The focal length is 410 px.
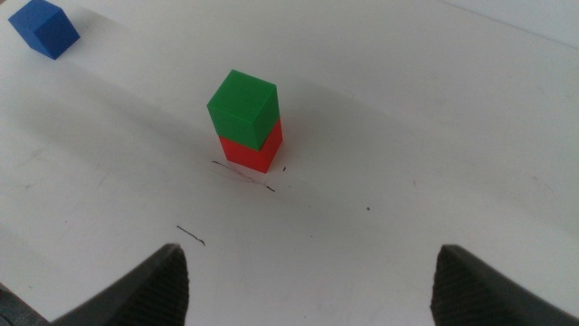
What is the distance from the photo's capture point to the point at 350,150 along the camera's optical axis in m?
0.475

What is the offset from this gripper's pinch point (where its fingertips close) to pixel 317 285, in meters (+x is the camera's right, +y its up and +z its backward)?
(0.026, -0.085, -0.277)

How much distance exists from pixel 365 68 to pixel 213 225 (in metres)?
0.285

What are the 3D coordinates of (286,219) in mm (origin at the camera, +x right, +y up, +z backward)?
(3, -58, -435)

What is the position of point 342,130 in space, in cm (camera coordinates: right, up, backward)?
(7.1, 4.1, -49.1)

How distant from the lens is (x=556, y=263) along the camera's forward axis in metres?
0.391

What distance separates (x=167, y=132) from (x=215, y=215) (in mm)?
134

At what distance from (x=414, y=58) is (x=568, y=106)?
0.619 feet

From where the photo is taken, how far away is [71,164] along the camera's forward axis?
49.2cm

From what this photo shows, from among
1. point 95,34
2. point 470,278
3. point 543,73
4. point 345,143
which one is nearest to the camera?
point 470,278

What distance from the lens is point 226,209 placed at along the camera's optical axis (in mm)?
446

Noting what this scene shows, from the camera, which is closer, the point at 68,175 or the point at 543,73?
the point at 68,175

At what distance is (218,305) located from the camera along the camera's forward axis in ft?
1.289

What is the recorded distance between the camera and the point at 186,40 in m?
0.595

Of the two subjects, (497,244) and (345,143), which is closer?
(497,244)

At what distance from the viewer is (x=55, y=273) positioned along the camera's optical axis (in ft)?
1.386

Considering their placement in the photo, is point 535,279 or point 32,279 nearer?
point 535,279

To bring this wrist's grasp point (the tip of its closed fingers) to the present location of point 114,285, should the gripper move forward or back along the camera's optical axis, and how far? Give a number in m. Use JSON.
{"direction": "back", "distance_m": 0.027}

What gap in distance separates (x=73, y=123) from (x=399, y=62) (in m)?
0.430

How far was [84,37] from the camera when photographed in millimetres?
612

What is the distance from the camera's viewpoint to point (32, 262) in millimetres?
430

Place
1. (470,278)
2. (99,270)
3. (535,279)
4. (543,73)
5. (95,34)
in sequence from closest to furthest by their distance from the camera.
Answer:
(470,278) < (535,279) < (99,270) < (543,73) < (95,34)

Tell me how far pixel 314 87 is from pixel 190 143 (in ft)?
0.570

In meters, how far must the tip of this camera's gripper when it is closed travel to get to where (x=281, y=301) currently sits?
0.290

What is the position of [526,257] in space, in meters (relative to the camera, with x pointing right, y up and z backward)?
(0.235, -0.089, -0.396)

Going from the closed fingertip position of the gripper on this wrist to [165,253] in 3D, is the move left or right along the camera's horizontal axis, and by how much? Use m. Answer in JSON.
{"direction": "left", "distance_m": 0.038}

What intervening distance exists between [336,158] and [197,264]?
0.632ft
